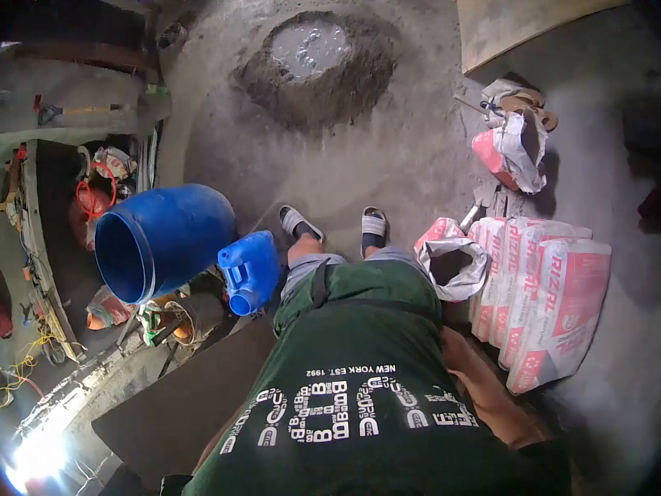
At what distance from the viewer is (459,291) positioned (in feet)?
3.074

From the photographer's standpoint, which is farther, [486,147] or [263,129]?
[263,129]

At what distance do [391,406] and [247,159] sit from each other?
139.2 cm

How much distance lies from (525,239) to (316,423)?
0.856m

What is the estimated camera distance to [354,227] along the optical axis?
1339 millimetres

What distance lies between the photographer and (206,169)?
1.368 m

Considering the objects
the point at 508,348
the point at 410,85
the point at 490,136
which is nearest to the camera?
the point at 508,348

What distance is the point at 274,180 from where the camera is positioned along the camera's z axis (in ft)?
4.363

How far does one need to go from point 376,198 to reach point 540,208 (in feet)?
3.236

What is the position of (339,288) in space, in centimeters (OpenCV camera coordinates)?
(1.6, 7.5, 46.7)

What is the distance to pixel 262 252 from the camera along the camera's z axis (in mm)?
1189

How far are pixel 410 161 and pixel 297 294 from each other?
3.154 ft

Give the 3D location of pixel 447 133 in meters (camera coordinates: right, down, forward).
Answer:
(0.605, -0.592, 1.113)

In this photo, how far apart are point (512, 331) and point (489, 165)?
2.563 ft

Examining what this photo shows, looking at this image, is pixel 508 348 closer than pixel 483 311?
Yes

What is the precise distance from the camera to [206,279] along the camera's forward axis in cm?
150.9

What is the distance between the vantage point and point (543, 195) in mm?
1033

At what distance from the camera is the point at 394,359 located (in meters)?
0.291

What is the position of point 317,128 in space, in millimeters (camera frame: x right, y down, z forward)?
(-66, -607, 1185)

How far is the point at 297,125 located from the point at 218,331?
1.376 m

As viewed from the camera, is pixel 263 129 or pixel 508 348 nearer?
pixel 508 348

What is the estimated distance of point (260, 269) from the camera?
114.6cm

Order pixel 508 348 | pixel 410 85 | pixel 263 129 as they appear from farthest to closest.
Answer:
pixel 263 129 → pixel 410 85 → pixel 508 348
